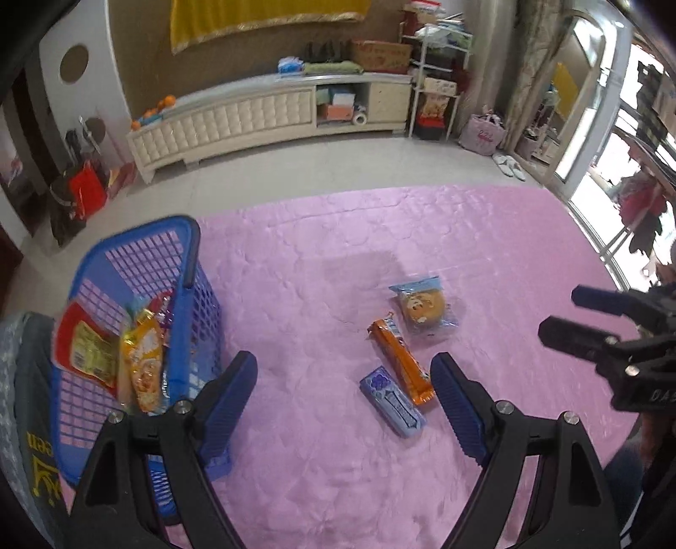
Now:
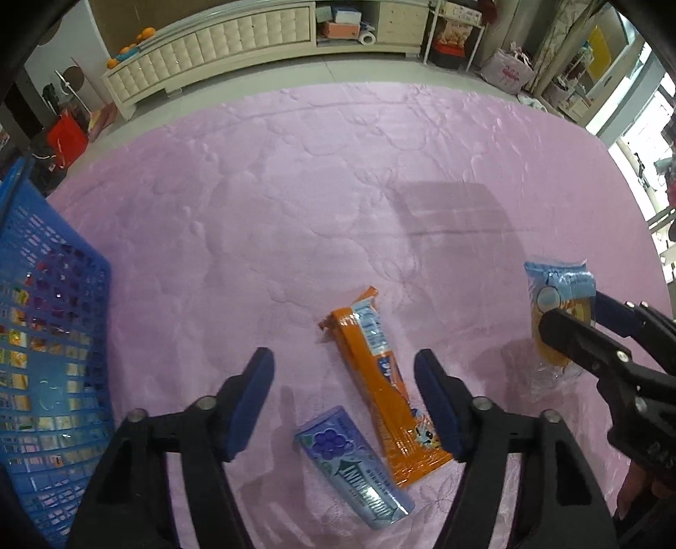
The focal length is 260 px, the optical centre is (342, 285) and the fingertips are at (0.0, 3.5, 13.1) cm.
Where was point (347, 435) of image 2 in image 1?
[387, 377]
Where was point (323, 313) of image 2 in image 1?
[367, 325]
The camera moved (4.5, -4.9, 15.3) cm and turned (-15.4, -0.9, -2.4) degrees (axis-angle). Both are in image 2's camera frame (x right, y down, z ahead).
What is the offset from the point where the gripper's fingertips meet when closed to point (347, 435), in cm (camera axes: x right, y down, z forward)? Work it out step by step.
In image 1: (387, 377)
Lens distortion: noticeable, but triangulation still works here
Corrected for the turn = (387, 377) rotated by (15.4, 0.9, 2.4) degrees = (386, 305)
Parallax in y = 305 - 435 = -130 px
Pixels from centre = 305 - 285 = 20 px
Depth = (focal length × move down - pixels from centre × move ahead) / parallax = (260 × (-4.9) - 20 × 15.3) / (-130) = (-1274 - 306) / (-130) = -1580 / (-130) = 12.2 cm
Right of the camera ≈ 0.3 cm
Down from the camera ≈ 8.0 cm
Offset = (right, down, depth) - fingertips = (0.3, 8.0, 12.2) - (0.0, 3.5, 13.1) = (0.3, 4.5, -0.9) cm
Between the fingers? no
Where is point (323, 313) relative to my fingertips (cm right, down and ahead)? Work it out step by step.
In image 1: (367, 325)
Lens distortion: small
Corrected for the turn = (367, 325) rotated by (15.4, 0.9, 2.4) degrees = (371, 256)
Parallax in y = 256 - 313 = -57 px
Pixels from centre = 256 - 285 = -29 px
Depth = (focal length × move down - pixels from centre × move ahead) / parallax = (260 × (-4.9) - (-29) × 15.3) / (-57) = (-1274 - (-443.7)) / (-57) = -830.3 / (-57) = 14.6 cm
Right of the camera = (x - centre x) × depth / focal length = (323 - 342) × 14.6 / 260 = -1.1 cm
Down from the camera = (y - centre y) × depth / focal length = (313 - 285) × 14.6 / 260 = 1.6 cm
Offset = (right, down, depth) - fingertips = (-1.1, 1.6, 14.6) - (0.0, 3.5, 13.1) = (-1.1, -1.9, 1.5) cm
Between the fingers? no
